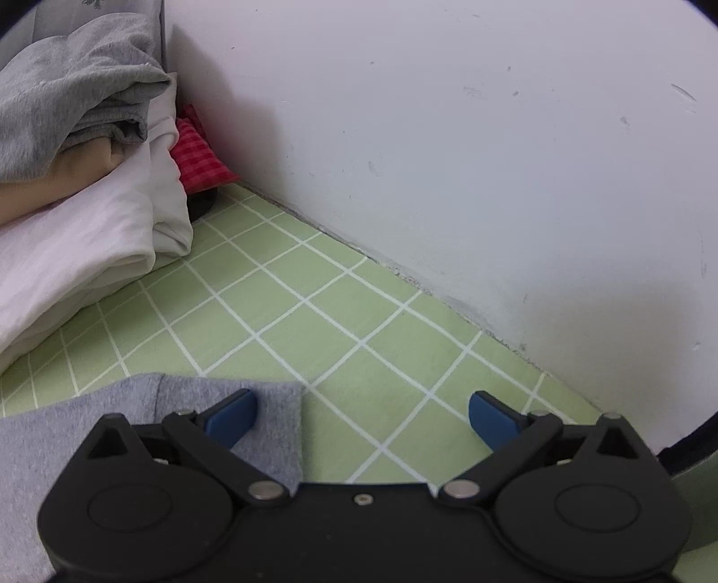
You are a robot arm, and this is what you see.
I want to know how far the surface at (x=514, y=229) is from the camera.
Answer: 0.141 metres
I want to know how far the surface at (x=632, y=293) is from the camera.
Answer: 0.111 metres
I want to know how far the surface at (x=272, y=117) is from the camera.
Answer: 0.212 metres
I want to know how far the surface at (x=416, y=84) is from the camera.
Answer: 0.129 metres
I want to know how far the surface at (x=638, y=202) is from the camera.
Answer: 0.091 metres
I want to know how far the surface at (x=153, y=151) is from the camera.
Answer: 0.183 metres
